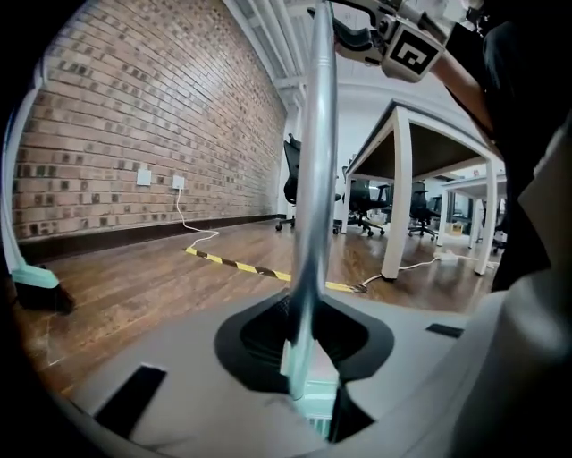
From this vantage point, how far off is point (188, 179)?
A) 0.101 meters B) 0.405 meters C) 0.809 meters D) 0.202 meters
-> C)
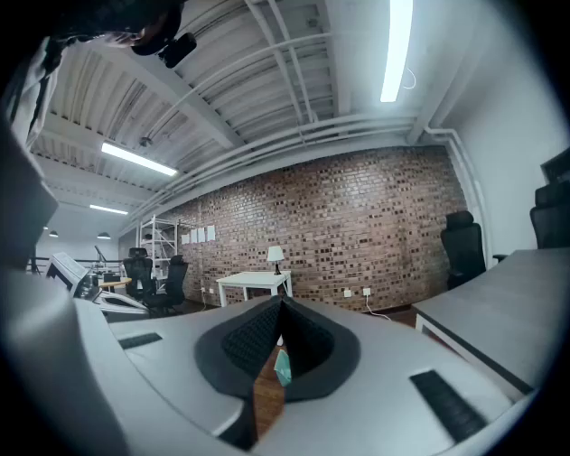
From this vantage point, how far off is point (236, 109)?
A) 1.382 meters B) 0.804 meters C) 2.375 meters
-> A)
